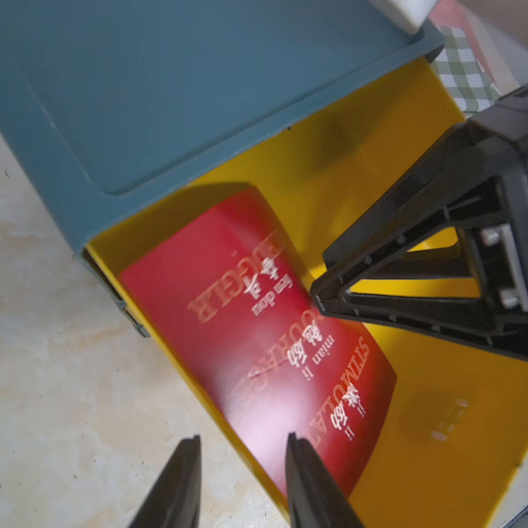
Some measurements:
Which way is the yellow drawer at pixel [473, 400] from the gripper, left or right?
Right
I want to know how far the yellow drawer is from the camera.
15.3 centimeters
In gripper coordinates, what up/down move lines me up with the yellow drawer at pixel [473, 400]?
Down 3.3 centimeters
